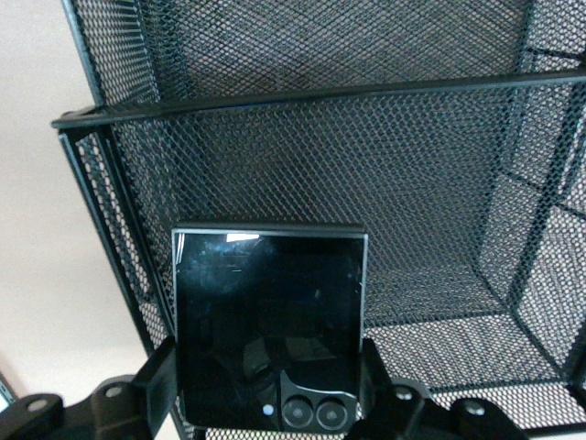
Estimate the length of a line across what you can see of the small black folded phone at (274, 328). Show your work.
Physical span ≈ 7.2 cm
Edge pixels: (176, 327), (362, 330)
Apparent span = √((362 − 176)² + (330 − 327)²) = 186 px
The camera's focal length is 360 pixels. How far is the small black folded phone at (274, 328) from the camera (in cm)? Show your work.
Distance from the camera = focal length × physical span ÷ apparent span = 360 × 7.2 ÷ 186 = 13.9 cm
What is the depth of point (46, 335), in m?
0.34
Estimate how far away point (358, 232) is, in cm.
13.1
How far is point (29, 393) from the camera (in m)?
0.38
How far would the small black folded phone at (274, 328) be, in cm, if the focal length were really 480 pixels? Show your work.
Distance from the camera = focal length × physical span ÷ apparent span = 480 × 7.2 ÷ 186 = 18.6 cm
